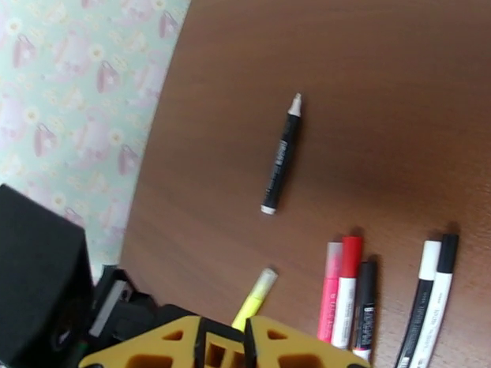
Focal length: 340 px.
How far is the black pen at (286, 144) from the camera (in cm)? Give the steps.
Real size: about 13.8 cm
Edges: (267, 213), (301, 95)
Apparent size = sqrt((301 - 267)^2 + (213 - 95)^2) = 123 px
Depth = focal length * real size / apparent size = 340 * 13.8 / 123 = 38.1 cm
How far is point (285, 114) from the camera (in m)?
0.39
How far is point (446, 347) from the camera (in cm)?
19.2
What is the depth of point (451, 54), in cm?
24.4
